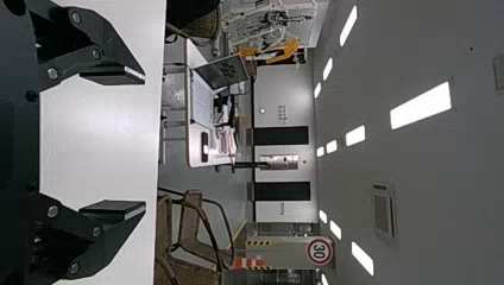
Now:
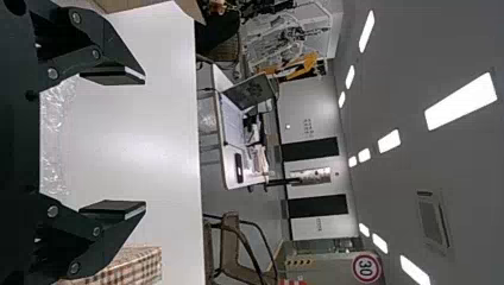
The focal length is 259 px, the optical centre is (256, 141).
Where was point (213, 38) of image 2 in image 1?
[190, 11]
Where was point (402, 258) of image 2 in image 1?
[353, 244]
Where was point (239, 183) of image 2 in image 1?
[203, 162]
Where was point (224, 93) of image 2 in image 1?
[195, 70]
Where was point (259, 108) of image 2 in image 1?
[231, 90]
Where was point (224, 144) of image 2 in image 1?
[190, 121]
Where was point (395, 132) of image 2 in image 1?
[361, 127]
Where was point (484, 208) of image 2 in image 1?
[426, 204]
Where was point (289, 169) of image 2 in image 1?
[259, 153]
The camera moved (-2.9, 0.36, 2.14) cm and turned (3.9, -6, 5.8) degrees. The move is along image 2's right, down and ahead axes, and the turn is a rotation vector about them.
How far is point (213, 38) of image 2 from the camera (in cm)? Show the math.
In image 1: (190, 11)
Lens distortion: small
With the camera's turn undone = (190, 11) rotated by (-3.9, 6, -5.8) degrees = (209, 41)
Parallax in x = 209 - 213 = -4 px, too small to triangulate
Estimated depth ~ 139.3 cm
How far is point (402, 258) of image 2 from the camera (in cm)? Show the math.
In image 1: (353, 244)
Lens distortion: small
With the camera's turn undone = (353, 244) rotated by (-3.9, 6, -5.8) degrees = (401, 258)
Parallax in x = 401 - 402 = -1 px, too small to triangulate
Estimated depth ~ 496.6 cm
